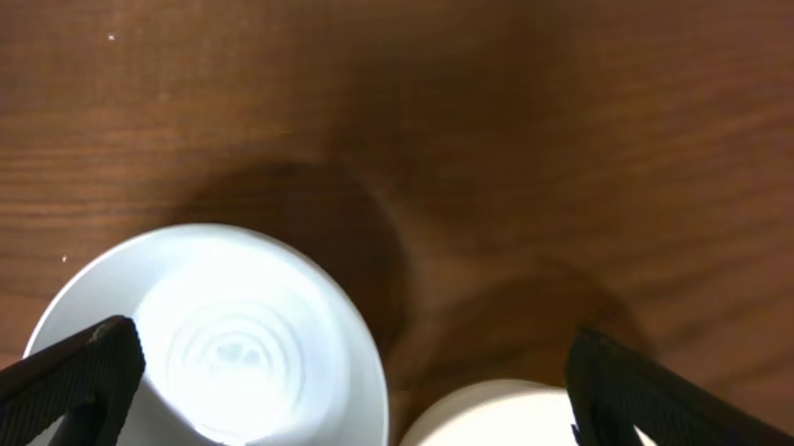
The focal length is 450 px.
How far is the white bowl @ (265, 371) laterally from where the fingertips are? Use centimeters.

Left: 3.4 cm

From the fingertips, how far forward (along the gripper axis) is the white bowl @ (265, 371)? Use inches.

2.6 in

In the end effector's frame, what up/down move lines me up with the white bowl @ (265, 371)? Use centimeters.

Down: 7.3 cm

